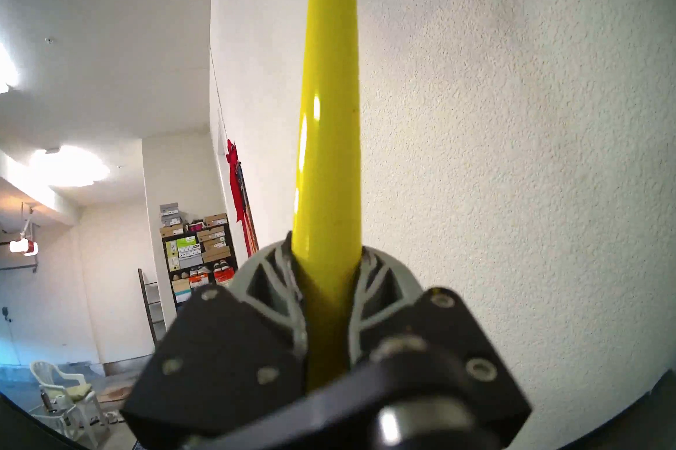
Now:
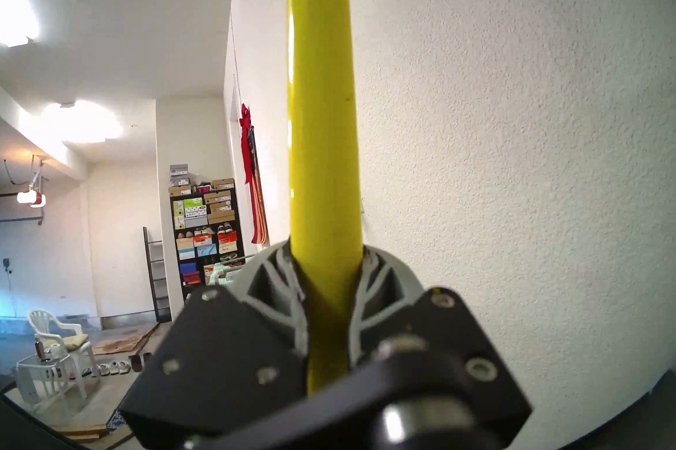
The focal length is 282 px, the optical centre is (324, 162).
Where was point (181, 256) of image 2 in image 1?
[178, 299]
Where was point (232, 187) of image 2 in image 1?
[225, 222]
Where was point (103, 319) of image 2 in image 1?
[106, 365]
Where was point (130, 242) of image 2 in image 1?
[126, 286]
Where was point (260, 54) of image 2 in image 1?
[241, 90]
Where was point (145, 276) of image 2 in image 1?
[144, 319]
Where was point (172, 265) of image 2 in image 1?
[169, 308]
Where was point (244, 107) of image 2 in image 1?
[229, 142]
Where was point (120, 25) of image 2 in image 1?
[99, 68]
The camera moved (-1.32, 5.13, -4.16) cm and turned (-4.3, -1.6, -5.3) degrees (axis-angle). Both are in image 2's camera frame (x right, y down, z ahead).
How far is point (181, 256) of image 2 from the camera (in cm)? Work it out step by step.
Match in image 1: (178, 299)
Lens distortion: too large to triangulate
Depth ≈ 296.4 cm
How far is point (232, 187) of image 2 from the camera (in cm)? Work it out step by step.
Match in image 1: (225, 222)
Lens distortion: small
With the camera's turn undone = (225, 222) rotated by (4.3, 1.6, 5.3) degrees = (231, 191)
Disparity in y = 191 - 187 = 4 px, too small to triangulate
Depth ≈ 339.5 cm
